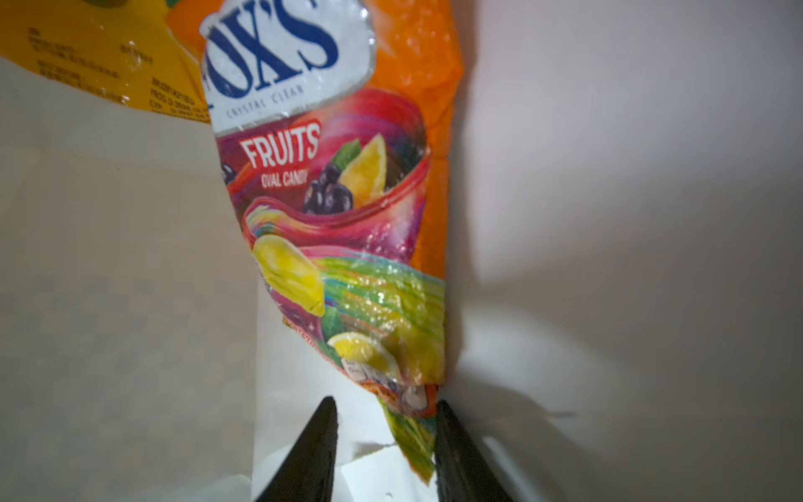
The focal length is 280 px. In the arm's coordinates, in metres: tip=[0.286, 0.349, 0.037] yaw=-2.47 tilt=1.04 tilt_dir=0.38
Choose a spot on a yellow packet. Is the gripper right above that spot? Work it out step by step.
Yellow packet: at (86, 56)
Where the gripper would land: (391, 408)
Error right in the image ≈ -0.100 m
Error up in the image ≈ 0.118 m
Image right, in the arm's axes = (cos(yaw), sin(yaw)) = (cos(-2.47), sin(-2.47)) = (-0.783, -0.622)
Image up, in the arm's axes = (-sin(yaw), cos(yaw)) = (0.622, -0.783)
Move = error right · image right + error up · image up = -0.100 · (-0.783, -0.622) + 0.118 · (0.622, -0.783) = (0.152, -0.030) m
New position = tip + move = (0.286, 0.349) + (0.152, -0.030) = (0.438, 0.319) m
Distance to move = √(0.152² + (-0.030)²) = 0.155 m
Lined up (within 0.02 m)? 0.155 ≥ 0.02, so no
